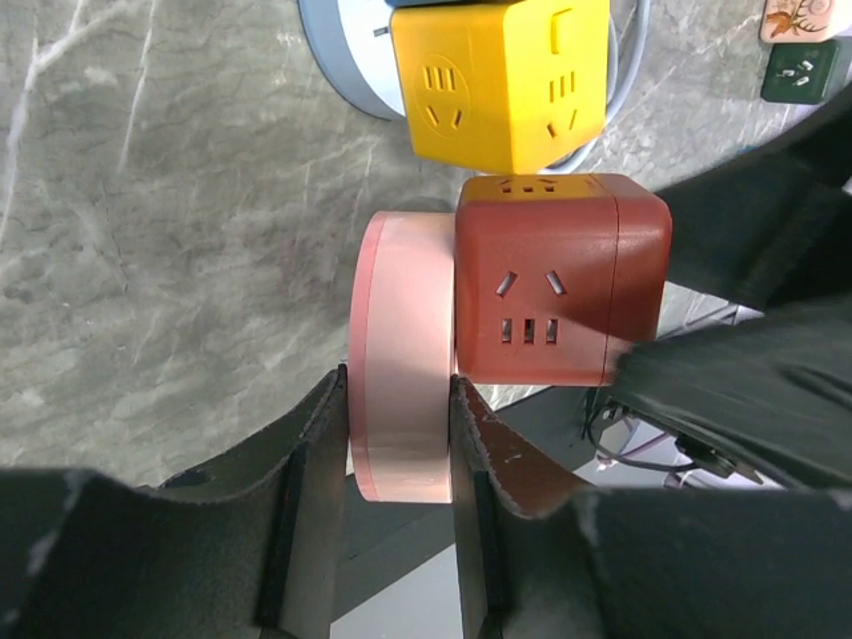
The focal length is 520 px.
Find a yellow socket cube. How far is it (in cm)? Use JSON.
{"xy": [503, 79], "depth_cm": 17.2}
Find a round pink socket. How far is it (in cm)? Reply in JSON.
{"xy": [401, 316], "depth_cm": 14.1}
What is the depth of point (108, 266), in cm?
19.3
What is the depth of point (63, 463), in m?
0.209
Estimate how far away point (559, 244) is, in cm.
13.7
